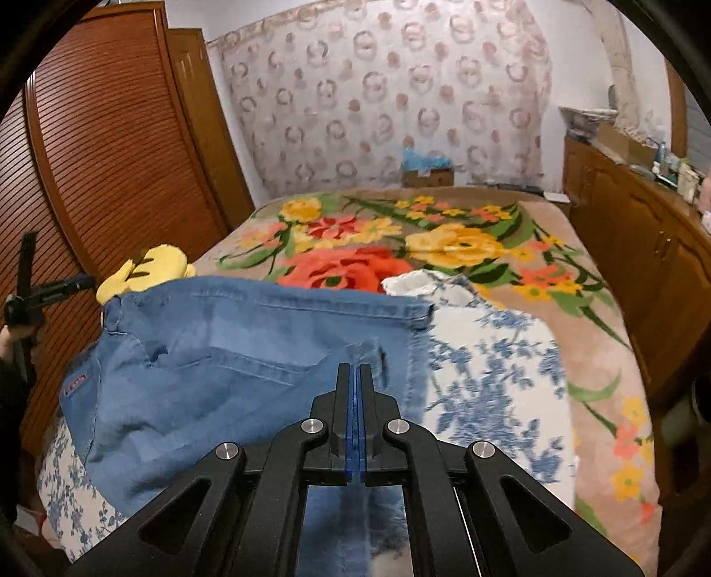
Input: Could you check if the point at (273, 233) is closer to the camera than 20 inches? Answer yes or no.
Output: No
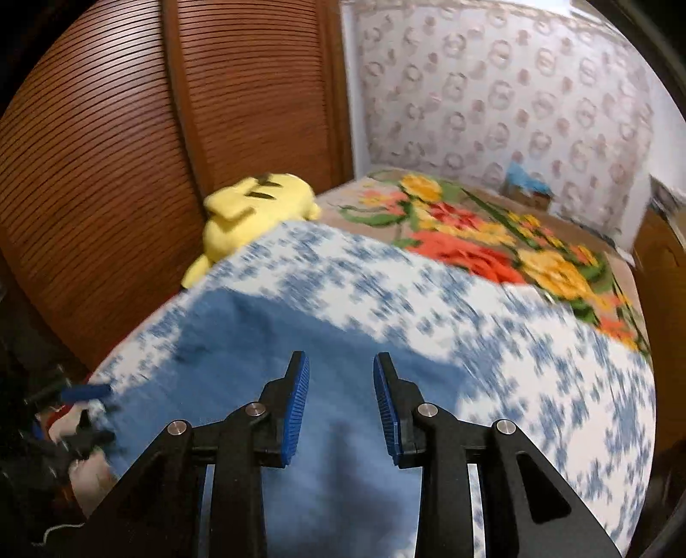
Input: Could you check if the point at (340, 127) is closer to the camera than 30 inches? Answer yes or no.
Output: No
